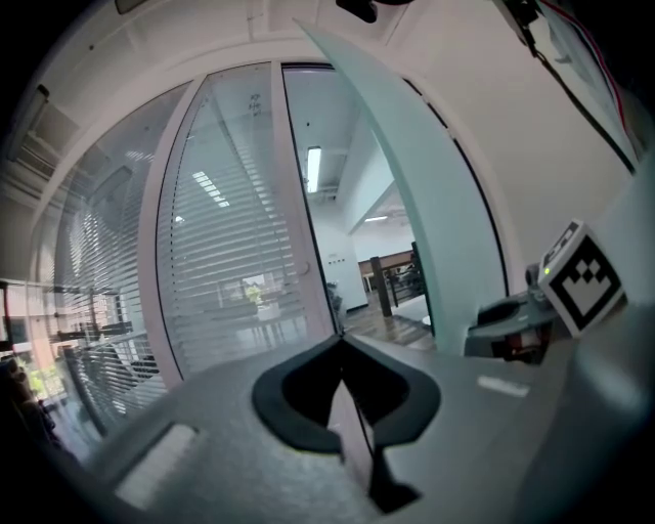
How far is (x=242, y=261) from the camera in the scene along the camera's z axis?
0.313 m

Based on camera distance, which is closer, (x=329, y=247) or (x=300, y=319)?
(x=300, y=319)

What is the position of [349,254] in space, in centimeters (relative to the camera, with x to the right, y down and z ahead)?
(45.2, -10.5, 379.4)

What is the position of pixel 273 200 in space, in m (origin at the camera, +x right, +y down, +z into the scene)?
(-0.138, -0.140, 0.343)

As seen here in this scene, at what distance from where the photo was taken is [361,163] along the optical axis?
2298mm

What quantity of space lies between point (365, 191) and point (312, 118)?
147.3 centimetres

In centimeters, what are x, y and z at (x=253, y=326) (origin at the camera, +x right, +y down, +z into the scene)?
(-17.0, 14.9, 29.7)

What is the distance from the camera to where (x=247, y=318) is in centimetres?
29.8

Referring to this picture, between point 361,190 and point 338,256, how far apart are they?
5.548 feet

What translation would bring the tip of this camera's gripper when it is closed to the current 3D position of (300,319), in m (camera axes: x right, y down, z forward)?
(-0.075, 0.080, 0.207)

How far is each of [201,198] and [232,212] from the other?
0.109 meters

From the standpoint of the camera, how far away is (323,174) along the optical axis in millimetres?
3162

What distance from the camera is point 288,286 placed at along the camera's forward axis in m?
0.323

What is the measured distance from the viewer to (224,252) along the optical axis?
0.308 meters

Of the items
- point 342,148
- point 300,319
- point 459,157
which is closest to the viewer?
point 300,319

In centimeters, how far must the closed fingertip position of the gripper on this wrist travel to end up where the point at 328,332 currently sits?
23.1

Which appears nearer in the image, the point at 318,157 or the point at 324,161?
the point at 318,157

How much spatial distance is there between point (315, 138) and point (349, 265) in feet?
9.160

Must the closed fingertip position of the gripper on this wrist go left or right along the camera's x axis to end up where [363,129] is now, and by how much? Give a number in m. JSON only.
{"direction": "right", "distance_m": 0.486}

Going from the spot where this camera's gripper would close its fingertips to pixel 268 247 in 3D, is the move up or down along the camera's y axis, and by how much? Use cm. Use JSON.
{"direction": "up", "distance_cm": 7.9}

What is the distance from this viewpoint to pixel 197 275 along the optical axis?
11.27 inches

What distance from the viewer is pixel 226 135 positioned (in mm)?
342

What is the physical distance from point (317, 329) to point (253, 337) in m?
0.144

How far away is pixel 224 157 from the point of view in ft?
1.096

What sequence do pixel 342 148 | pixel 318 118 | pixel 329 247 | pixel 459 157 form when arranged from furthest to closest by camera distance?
pixel 329 247 → pixel 342 148 → pixel 318 118 → pixel 459 157

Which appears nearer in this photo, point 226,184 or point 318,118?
point 226,184

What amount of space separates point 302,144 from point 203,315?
2.992m
